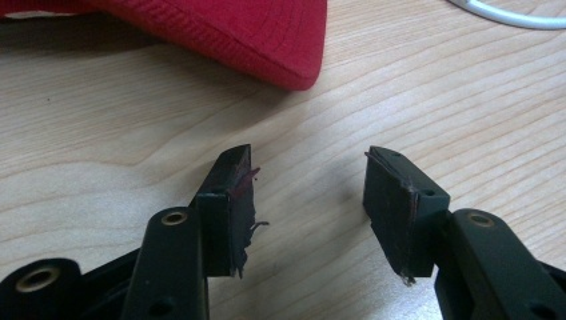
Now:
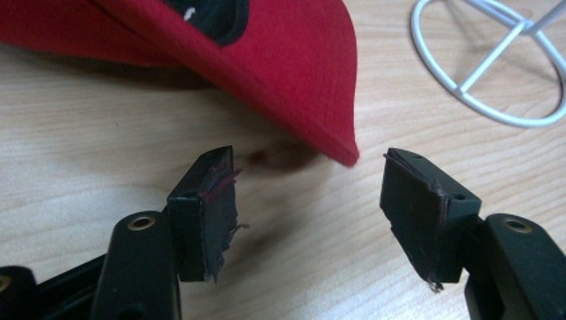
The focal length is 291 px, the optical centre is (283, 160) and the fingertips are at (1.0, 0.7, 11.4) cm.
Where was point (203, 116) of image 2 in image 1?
[145, 76]
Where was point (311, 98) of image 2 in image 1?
[264, 31]
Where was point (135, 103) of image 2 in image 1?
[69, 73]
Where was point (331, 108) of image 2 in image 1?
[292, 40]
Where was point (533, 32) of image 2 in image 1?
out of view
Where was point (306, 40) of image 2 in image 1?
out of view
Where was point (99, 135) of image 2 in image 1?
[28, 113]
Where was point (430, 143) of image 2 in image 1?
[429, 66]
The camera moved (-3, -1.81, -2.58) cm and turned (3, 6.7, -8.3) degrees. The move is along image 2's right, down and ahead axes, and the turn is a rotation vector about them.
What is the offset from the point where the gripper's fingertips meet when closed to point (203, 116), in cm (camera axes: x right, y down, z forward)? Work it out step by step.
In image 1: (145, 76)
Lens distortion: small
Without the rotation = (145, 76) rotated by (-3, -6.7, 8.3) degrees = (117, 65)
Shift in x = 117 - 203 = -86 px
Pixels from centre = 117 - 283 = -166 px
Depth = (focal length * move right - pixels from centre * move ahead) / shift = (291 * (-3) - (-166) * (-2.58)) / (-86) = (-873 - 428.28) / (-86) = -1301.28 / (-86) = 15.1 cm
Right of the camera = (x - centre x) * depth / focal length = (203 - 283) * 15.1 / 291 = -4.2 cm
Down from the camera = (y - centre y) * depth / focal length = (116 - 160) * 15.1 / 291 = -2.3 cm
From the fingertips = (right, down, depth) - fingertips = (-4.2, -2.3, 15.1) - (1.0, 0.7, 11.4) = (-5.2, -3.0, 3.7) cm
Is that point where the fingertips would close? no
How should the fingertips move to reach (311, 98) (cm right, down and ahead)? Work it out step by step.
In image 1: (264, 31)
Lens distortion: small
Without the rotation = (264, 31) rotated by (-3, -6.7, 8.3) degrees = (248, 44)
Shift in x = 248 - 311 = -63 px
Pixels from centre = 248 - 283 = -35 px
Depth = (focal length * move right - pixels from centre * move ahead) / shift = (291 * (-3) - (-35) * (-2.58)) / (-63) = (-873 - 90.3) / (-63) = -963.3 / (-63) = 15.3 cm
Right of the camera = (x - centre x) * depth / focal length = (311 - 283) * 15.3 / 291 = 1.5 cm
Down from the camera = (y - centre y) * depth / focal length = (98 - 160) * 15.3 / 291 = -3.3 cm
From the fingertips = (right, down, depth) - fingertips = (1.5, -3.3, 15.3) - (1.0, 0.7, 11.4) = (0.5, -4.0, 3.9) cm
Is that point where the fingertips would close? no
